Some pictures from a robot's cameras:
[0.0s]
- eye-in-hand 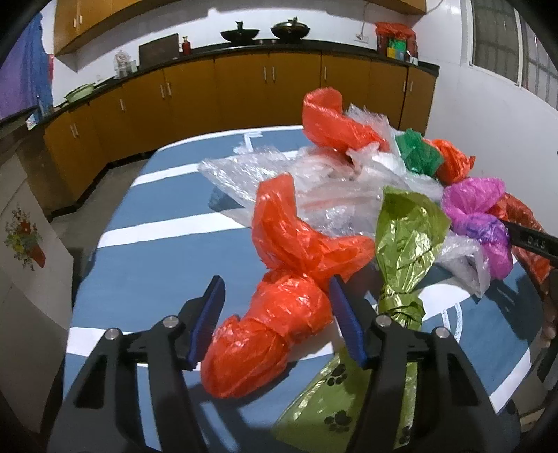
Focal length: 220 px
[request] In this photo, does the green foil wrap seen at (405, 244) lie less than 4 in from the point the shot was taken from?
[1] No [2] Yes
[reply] 1
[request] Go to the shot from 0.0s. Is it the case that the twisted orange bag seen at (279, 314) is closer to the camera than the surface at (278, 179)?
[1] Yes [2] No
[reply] 1
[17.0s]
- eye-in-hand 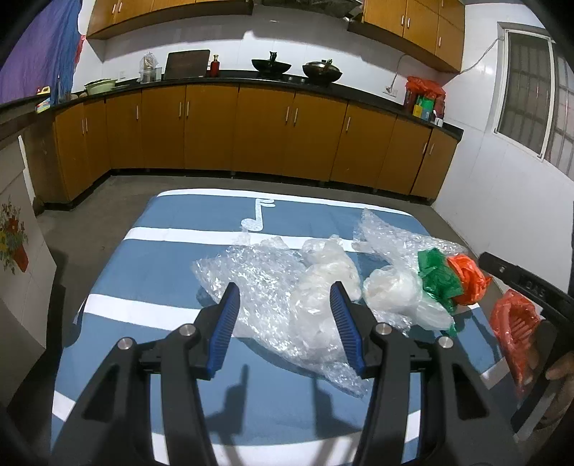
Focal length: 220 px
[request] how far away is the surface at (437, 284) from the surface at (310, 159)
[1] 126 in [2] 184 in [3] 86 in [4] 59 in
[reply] 4
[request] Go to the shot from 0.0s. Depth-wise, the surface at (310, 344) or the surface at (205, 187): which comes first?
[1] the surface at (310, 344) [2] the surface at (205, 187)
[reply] 1
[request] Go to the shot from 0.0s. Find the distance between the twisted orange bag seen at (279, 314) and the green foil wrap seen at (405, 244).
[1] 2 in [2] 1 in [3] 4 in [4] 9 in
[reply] 3
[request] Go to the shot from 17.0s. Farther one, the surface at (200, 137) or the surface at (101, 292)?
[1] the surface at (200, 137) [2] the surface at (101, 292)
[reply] 1
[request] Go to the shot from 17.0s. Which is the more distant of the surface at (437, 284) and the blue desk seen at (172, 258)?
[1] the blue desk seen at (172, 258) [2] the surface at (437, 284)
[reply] 1
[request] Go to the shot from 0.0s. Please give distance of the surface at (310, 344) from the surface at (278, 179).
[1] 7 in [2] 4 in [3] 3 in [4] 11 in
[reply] 2
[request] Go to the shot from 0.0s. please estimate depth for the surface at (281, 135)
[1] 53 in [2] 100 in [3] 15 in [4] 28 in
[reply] 3
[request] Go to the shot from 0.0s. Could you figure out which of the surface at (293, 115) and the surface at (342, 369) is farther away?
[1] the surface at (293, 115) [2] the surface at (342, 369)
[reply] 1
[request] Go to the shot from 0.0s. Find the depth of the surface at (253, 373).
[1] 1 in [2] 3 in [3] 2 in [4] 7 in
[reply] 2
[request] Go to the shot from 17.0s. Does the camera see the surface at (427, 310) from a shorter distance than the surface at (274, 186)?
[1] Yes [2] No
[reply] 1
